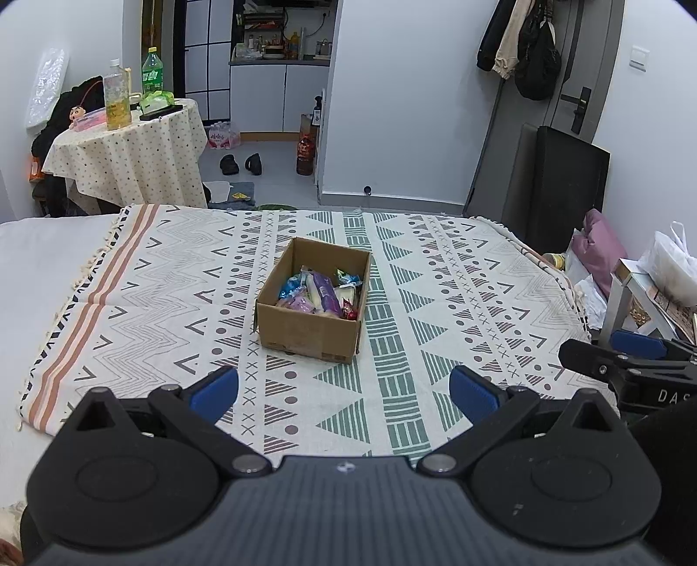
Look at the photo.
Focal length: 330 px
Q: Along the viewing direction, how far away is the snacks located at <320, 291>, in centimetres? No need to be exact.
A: Its depth is about 55cm.
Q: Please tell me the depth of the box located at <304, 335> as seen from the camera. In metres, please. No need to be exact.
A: Looks like 0.48m.
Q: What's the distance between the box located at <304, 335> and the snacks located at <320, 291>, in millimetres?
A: Straight line: 98mm.
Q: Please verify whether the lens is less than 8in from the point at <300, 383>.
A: Nope.
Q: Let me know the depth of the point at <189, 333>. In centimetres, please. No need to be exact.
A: The camera is 52cm from the point at <189, 333>.
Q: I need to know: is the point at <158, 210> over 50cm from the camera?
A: Yep.
